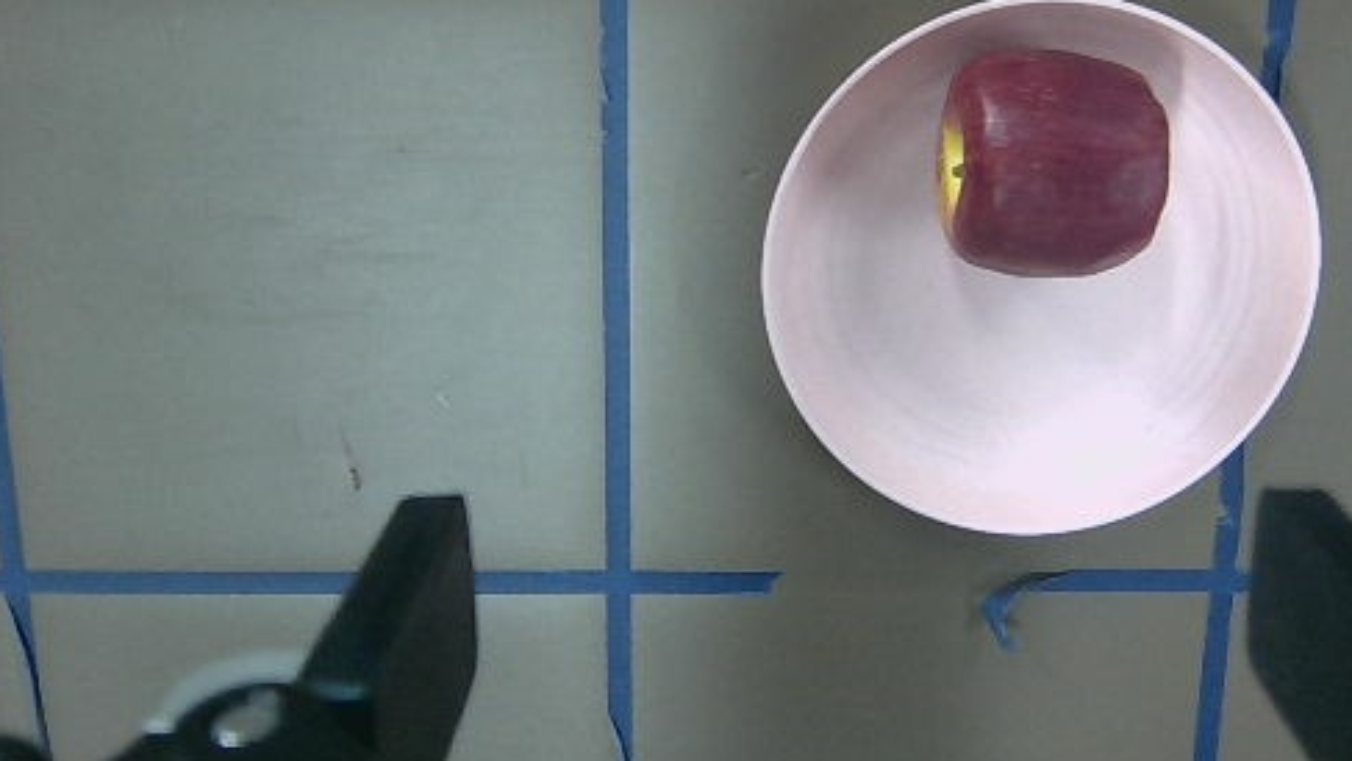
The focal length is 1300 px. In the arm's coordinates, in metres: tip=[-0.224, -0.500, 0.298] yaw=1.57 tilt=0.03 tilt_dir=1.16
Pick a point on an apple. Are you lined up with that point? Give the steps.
Apple: pixel (1053, 137)
Going straight down, the gripper lands at: (796, 144)
Error right in the image ≈ 0.077 m
Error up in the image ≈ 0.008 m
Image right, in the arm's axes = (cos(yaw), sin(yaw)) = (cos(1.57), sin(1.57)) = (0.001, 1.000)
Image up, in the arm's axes = (-sin(yaw), cos(yaw)) = (-1.000, 0.001)
Move = error right · image right + error up · image up = 0.077 · (0.001, 1.000) + 0.008 · (-1.000, 0.001) = (-0.008, 0.077) m
New position = tip + move = (-0.224, -0.500) + (-0.008, 0.077) = (-0.232, -0.423) m
Distance to move = √((-0.008)² + 0.077²) = 0.077 m
Lined up (within 0.02 m)? 0.077 ≥ 0.02, so no
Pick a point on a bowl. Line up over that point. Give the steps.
Bowl: pixel (998, 401)
Going straight down, the gripper lands at: (796, 144)
Error right in the image ≈ 0.074 m
Error up in the image ≈ -0.104 m
Image right, in the arm's axes = (cos(yaw), sin(yaw)) = (cos(1.57), sin(1.57)) = (0.001, 1.000)
Image up, in the arm's axes = (-sin(yaw), cos(yaw)) = (-1.000, 0.001)
Move = error right · image right + error up · image up = 0.074 · (0.001, 1.000) + (-0.104) · (-1.000, 0.001) = (0.104, 0.074) m
New position = tip + move = (-0.224, -0.500) + (0.104, 0.074) = (-0.120, -0.426) m
Distance to move = √(0.104² + 0.074²) = 0.128 m
Lined up already (within 0.02 m)? 0.128 ≥ 0.02, so no
